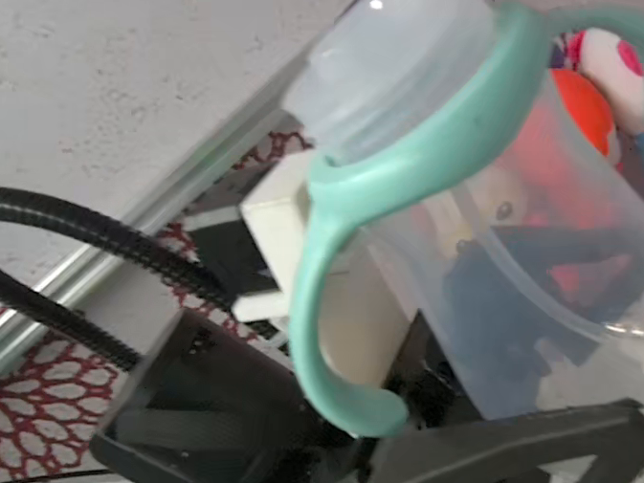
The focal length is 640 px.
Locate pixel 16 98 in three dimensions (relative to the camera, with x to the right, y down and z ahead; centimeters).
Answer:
(-23.5, -10.6, 63.7)

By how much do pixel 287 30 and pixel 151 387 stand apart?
0.455 meters

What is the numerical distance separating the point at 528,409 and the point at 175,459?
0.466 ft

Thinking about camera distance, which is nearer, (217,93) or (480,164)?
(480,164)

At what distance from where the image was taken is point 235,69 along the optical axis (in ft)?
2.140

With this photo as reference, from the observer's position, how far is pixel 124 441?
259 mm

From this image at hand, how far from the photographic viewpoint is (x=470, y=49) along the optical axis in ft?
0.435

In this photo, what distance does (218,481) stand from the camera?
0.868ft

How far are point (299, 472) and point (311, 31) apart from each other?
18.23 inches

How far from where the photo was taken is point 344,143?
14.3cm

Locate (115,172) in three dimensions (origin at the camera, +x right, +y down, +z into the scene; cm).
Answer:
(-17.1, -5.4, 65.9)

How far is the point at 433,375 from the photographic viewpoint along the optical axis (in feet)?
0.749

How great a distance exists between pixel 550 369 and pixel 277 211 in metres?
0.089

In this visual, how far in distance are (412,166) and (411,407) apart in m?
0.117

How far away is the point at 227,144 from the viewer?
0.644m

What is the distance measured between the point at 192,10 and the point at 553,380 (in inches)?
21.10

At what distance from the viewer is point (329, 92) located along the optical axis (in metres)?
0.143

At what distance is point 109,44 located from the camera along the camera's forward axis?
2.087 ft

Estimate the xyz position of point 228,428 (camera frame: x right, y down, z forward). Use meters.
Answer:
(-0.033, 0.068, 0.262)
